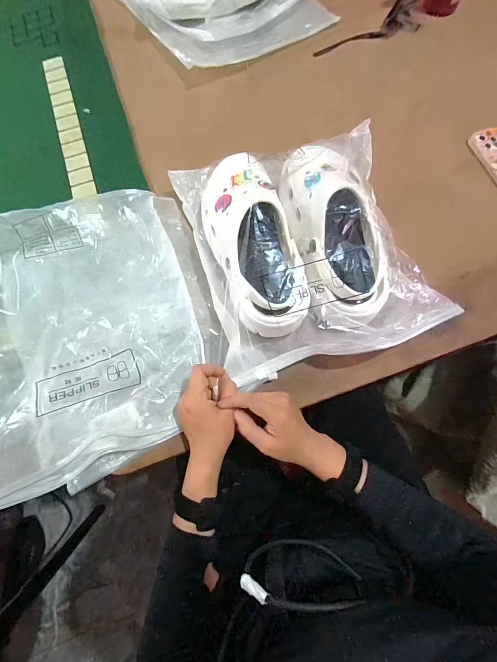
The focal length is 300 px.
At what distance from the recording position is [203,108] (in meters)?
0.544

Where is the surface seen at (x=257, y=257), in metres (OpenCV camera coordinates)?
(0.010, -0.087, 0.360)

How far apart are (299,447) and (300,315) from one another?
156 mm

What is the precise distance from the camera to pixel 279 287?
357 mm

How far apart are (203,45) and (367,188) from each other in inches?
17.37

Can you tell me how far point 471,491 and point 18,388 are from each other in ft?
2.574

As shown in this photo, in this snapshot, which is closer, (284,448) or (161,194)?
(284,448)

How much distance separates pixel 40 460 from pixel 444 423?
2.410ft

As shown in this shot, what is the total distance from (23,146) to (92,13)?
338 mm

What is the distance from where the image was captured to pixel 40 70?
0.558 metres

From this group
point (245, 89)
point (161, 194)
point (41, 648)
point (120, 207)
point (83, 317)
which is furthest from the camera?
point (41, 648)

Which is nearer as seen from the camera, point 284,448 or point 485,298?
point 284,448

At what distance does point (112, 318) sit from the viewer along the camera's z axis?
1.319 ft

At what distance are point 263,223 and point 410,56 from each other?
51.5 cm

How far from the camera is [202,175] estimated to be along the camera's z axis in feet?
1.462

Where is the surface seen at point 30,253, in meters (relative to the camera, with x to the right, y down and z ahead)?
(-0.299, -0.106, 0.417)

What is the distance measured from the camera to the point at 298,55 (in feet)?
1.865

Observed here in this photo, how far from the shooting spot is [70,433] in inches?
14.02

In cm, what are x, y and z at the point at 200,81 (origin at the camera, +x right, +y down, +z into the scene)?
(-8.9, -46.3, 56.4)

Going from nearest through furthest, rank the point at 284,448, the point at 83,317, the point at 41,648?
the point at 284,448 < the point at 83,317 < the point at 41,648

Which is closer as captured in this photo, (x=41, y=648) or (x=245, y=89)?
(x=245, y=89)

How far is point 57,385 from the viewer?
1.219 feet

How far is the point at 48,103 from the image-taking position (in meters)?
0.537
